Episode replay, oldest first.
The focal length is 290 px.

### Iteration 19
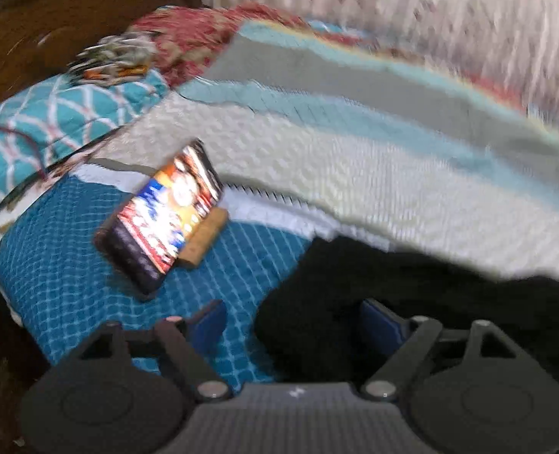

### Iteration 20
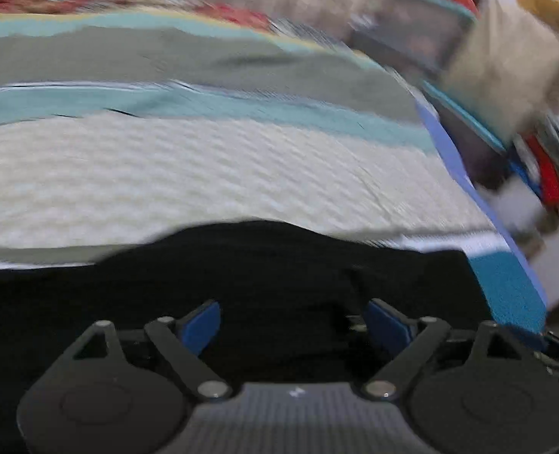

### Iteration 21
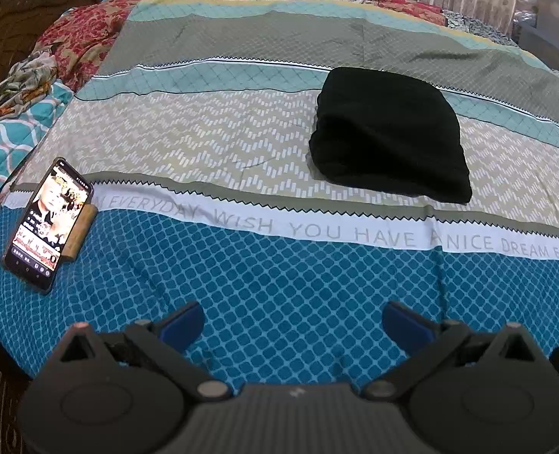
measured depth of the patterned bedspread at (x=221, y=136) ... 39.2 centimetres.
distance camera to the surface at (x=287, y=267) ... 26.1 centimetres.
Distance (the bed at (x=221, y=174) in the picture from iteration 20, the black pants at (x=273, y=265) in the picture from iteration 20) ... 14.8 centimetres.
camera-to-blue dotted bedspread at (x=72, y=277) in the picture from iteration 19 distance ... 22.7 centimetres.
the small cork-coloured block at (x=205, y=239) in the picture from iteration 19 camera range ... 27.5 centimetres.
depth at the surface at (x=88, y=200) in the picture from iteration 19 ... 32.2 centimetres.
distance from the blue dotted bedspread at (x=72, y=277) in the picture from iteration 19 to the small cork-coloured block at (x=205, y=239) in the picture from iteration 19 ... 15.0 centimetres.
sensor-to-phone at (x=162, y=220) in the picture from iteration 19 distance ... 24.2 centimetres.
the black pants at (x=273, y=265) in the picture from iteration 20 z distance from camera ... 25.1 centimetres.
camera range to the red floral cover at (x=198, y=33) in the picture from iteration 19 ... 67.3 centimetres.
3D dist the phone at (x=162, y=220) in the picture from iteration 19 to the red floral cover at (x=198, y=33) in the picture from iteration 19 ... 72.6 centimetres.
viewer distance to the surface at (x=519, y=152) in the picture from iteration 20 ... 53.4 centimetres.
